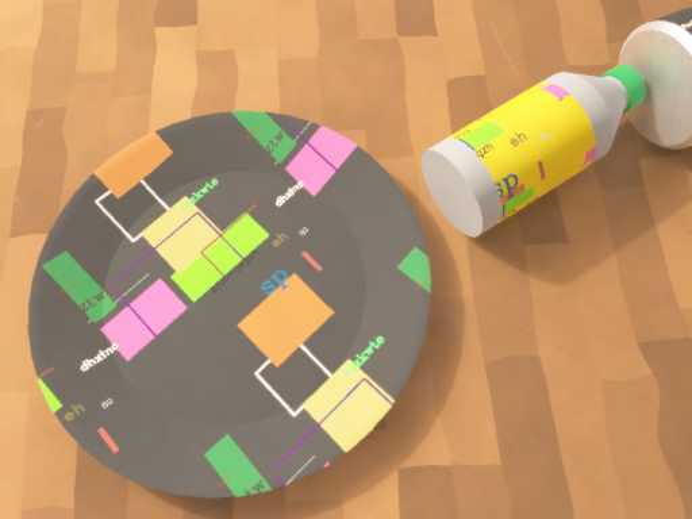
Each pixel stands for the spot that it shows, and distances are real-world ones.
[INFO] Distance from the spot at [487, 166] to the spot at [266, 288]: 159mm
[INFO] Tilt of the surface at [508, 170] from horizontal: 30°
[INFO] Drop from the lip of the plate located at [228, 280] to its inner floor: 15mm
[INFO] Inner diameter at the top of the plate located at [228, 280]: 251mm
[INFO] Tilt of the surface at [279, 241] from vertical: 90°
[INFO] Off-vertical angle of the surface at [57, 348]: 68°
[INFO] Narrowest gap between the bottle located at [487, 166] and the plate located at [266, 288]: 20mm
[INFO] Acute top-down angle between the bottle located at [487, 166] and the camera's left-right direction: 33°
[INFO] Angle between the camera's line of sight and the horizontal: 69°
